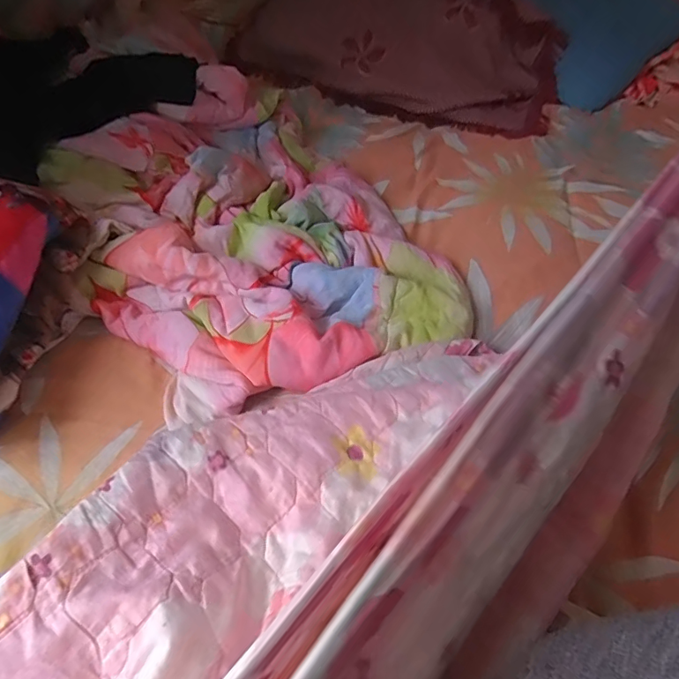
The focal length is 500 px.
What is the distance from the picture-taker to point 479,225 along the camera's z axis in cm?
84.2

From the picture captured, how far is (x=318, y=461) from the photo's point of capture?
49.4cm

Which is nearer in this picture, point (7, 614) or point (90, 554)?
point (7, 614)

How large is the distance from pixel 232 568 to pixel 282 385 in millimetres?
230

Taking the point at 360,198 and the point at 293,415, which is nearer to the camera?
the point at 293,415

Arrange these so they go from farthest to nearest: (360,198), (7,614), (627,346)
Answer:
(360,198)
(7,614)
(627,346)

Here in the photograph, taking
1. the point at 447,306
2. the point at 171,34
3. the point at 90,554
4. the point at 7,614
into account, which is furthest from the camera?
the point at 171,34

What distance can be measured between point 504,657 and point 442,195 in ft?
2.445

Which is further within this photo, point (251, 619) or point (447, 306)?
point (447, 306)

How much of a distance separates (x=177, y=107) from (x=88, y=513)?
0.711m

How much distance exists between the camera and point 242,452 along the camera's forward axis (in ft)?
1.630

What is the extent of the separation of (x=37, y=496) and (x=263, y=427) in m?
0.258

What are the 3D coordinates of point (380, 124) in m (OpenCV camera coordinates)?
(0.082, -0.431, 1.005)

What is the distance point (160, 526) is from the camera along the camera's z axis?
44.1 centimetres

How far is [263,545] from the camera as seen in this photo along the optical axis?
44.6cm

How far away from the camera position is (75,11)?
107.3cm

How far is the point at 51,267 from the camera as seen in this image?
624 mm

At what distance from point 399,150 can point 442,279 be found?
355 mm

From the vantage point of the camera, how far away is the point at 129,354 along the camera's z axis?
64.1cm

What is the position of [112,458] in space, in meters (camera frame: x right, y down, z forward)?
(-0.258, 0.136, 0.568)

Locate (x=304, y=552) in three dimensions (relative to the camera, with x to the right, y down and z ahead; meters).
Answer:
(-0.031, 0.187, 0.438)

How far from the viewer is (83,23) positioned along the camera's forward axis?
1.055 metres

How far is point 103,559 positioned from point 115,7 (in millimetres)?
1146
